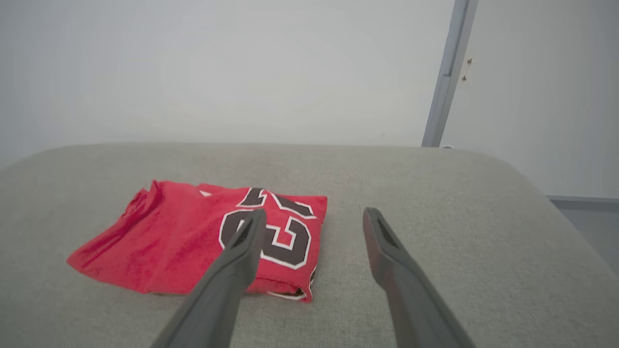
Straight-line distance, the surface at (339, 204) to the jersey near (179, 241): 175 millimetres.
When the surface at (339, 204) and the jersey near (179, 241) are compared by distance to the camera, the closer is the jersey near (179, 241).
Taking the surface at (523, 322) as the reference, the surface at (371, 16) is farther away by 292 millimetres.
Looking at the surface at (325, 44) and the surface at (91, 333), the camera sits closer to the surface at (91, 333).
